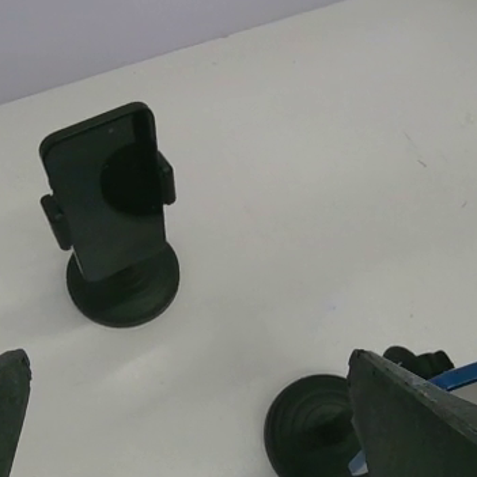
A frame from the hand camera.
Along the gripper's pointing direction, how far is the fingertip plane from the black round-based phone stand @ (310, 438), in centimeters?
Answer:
11.9 centimeters.
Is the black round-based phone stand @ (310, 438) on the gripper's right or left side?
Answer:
Right.
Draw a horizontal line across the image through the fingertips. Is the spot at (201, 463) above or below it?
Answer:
Below.
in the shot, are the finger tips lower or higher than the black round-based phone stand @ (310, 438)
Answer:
Higher.
